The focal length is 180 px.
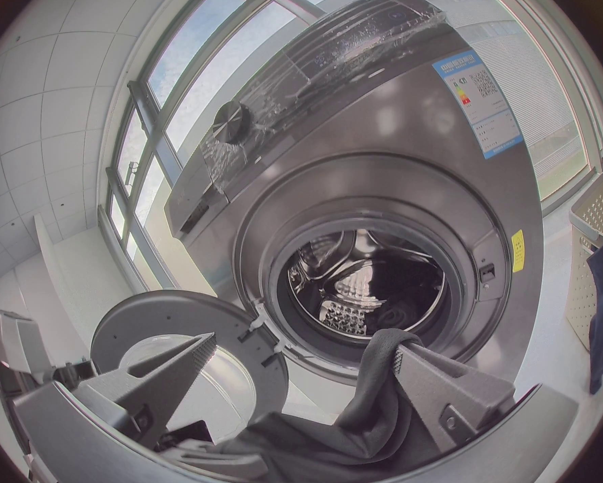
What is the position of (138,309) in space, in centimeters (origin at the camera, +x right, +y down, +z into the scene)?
(-29.7, 12.4, 23.4)

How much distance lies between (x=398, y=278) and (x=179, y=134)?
1869mm

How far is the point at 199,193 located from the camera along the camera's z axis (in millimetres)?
262

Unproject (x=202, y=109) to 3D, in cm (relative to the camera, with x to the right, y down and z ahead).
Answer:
(-74.0, -101.7, 104.6)

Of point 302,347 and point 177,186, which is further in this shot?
point 302,347

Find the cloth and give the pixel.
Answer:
[367, 420]

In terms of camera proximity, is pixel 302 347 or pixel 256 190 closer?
pixel 256 190

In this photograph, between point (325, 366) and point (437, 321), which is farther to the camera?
point (325, 366)

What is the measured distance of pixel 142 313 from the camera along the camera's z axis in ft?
0.772

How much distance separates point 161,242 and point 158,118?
57.30 inches

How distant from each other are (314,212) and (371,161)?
3.62 inches

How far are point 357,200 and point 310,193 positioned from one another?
0.184ft

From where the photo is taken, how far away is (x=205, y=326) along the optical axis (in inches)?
10.91

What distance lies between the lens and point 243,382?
289 millimetres

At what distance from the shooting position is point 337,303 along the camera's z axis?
613mm

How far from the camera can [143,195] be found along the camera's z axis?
171.8 cm

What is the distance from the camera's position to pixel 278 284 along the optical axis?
0.302 metres

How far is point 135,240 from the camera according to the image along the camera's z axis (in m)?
1.949
